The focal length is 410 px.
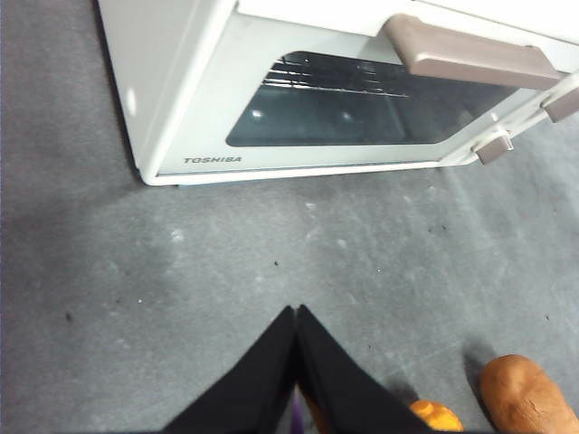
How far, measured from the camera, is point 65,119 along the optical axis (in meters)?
0.30

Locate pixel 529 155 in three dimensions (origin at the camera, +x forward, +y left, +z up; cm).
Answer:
(63.3, -35.7, 9.4)

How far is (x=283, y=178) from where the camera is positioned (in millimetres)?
374

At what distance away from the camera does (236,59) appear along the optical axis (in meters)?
0.19

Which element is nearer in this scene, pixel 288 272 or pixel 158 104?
pixel 158 104

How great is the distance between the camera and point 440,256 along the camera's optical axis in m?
0.43

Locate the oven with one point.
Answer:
[271,89]

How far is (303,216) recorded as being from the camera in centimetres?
36.6

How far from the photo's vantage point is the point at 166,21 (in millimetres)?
198

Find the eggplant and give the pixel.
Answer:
(298, 418)

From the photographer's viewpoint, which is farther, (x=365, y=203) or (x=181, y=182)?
(x=365, y=203)

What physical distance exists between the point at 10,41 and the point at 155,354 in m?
0.25

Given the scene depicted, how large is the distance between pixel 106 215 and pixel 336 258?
18.9 cm

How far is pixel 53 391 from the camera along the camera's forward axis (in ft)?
0.75

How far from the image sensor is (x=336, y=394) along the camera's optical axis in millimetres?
74

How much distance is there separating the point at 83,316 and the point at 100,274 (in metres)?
0.03

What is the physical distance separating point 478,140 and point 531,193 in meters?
0.23

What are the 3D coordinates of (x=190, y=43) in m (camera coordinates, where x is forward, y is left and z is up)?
(0.180, 0.046, 0.076)

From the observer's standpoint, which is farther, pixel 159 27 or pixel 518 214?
pixel 518 214
